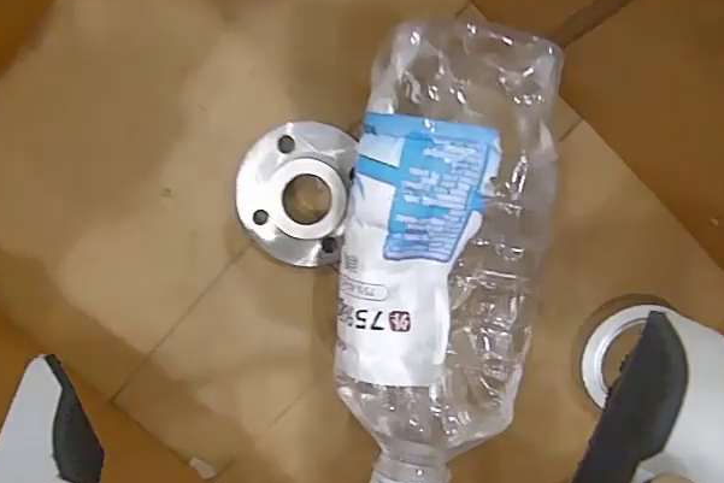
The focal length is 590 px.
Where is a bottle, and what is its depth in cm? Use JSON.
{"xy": [452, 192], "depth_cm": 18.8}
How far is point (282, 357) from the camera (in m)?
0.25
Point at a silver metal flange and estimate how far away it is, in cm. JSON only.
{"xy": [290, 183], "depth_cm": 23.8}
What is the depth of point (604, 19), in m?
0.16
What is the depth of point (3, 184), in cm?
23.5
